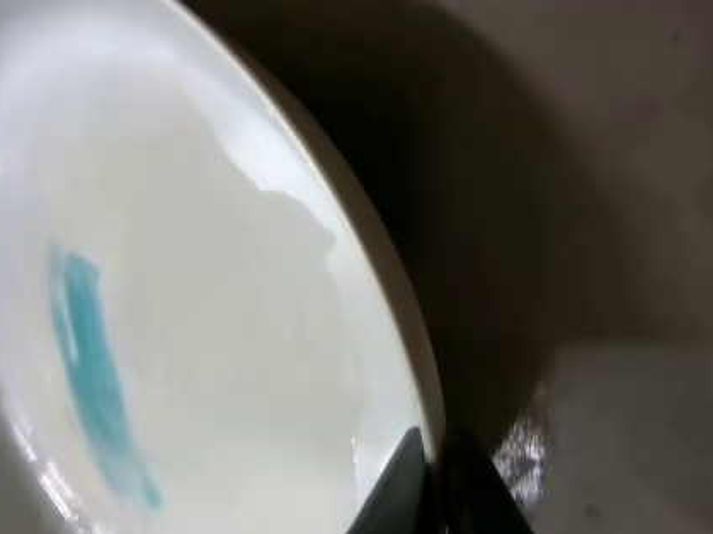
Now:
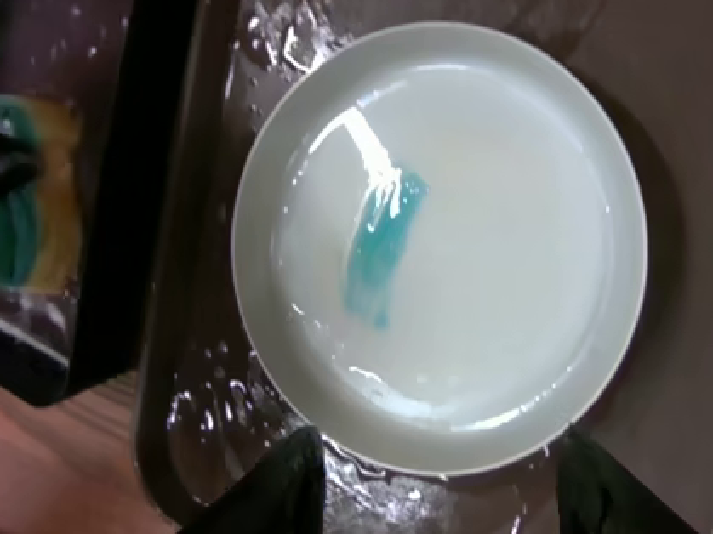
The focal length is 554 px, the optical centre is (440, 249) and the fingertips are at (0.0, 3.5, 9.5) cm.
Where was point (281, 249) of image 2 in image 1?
[25, 433]
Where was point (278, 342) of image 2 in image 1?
out of view
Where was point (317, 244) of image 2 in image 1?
[37, 408]
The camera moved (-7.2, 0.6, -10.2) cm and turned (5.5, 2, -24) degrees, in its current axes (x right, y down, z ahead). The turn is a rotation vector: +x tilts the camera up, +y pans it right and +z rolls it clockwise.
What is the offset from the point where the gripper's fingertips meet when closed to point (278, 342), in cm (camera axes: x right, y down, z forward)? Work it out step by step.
Same point in image 1: out of view, so can't triangulate
Depth by eye ≈ 26.4 cm
Right of the camera = (x - centre x) × depth / focal length = (278 - 440) × 26.4 / 554 = -7.7 cm
Down from the camera = (y - centre y) × depth / focal length = (342 - 249) × 26.4 / 554 = 4.4 cm
Offset = (right, down, depth) - fingertips = (-7.7, 4.4, 26.4) - (0.0, 3.5, 9.5) = (-7.7, 0.9, 16.9) cm
Is that point where the fingertips would close? no
